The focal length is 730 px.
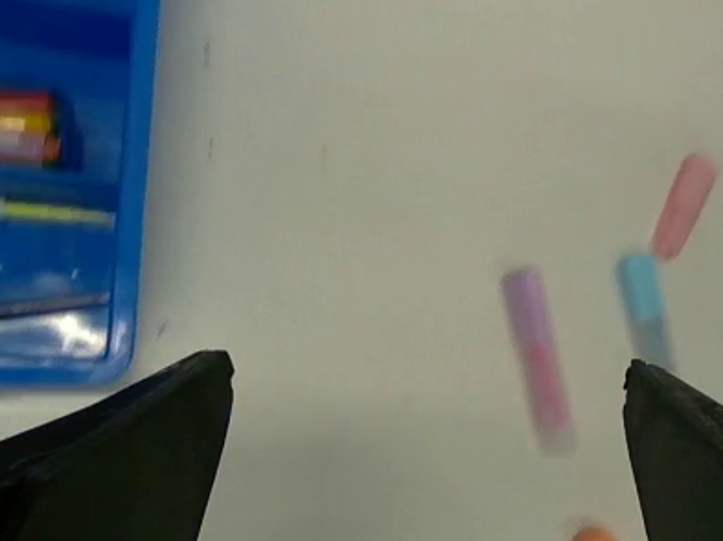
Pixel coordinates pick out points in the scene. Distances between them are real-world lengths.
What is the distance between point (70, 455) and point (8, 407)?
30.6 cm

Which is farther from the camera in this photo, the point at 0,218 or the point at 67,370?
the point at 0,218

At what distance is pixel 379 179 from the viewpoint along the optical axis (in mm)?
442

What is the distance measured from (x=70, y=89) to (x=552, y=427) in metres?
0.34

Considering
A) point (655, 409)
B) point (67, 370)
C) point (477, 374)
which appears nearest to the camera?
point (655, 409)

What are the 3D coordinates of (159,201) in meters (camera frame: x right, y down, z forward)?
(-0.107, -0.037, 0.404)

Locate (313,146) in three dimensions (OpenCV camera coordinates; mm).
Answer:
(-27, -73, 434)

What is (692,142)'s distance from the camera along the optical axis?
0.52 m

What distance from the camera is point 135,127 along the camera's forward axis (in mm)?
322

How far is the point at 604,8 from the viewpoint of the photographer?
51.4 cm

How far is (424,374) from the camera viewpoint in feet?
1.41

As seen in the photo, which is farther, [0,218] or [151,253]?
[151,253]

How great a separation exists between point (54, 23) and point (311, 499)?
274 mm

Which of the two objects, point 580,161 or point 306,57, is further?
point 580,161

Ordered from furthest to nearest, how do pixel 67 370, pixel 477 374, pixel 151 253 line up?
pixel 477 374, pixel 151 253, pixel 67 370

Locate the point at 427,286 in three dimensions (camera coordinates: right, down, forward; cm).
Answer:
(4.1, 1.0, 43.9)

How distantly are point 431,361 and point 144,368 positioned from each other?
160 mm

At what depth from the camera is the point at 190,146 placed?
0.41 m

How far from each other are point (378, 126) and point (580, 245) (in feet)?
0.51

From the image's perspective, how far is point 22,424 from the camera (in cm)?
36.9

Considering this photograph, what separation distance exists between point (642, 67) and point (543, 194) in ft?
0.45

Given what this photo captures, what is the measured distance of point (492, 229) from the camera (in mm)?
458

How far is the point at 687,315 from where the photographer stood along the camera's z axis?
49.0cm
